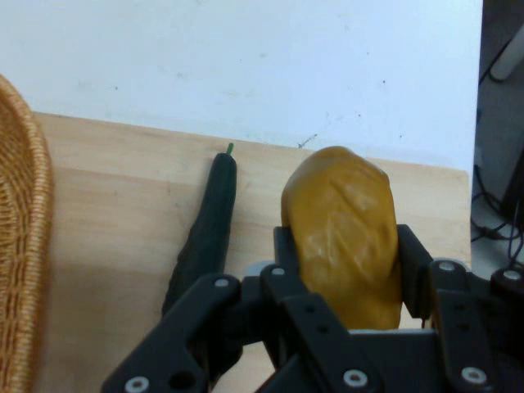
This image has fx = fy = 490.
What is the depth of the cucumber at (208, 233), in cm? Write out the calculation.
Actual size ≈ 2.8 cm
Edge pixels: (190, 227), (229, 240)
Apparent size = √((229 − 190)² + (240 − 227)²) = 41 px
Depth = focal length × actual size ÷ apparent size = 490 × 2.8 ÷ 41 = 33.5 cm
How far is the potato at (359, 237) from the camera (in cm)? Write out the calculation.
Actual size ≈ 3.8 cm
Edge pixels: (295, 243), (397, 235)
Apparent size = √((397 − 295)² + (243 − 235)²) = 102 px
Depth = focal length × actual size ÷ apparent size = 490 × 3.8 ÷ 102 = 18.3 cm
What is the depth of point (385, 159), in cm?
42.7
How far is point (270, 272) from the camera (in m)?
0.15
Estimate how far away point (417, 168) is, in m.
0.41
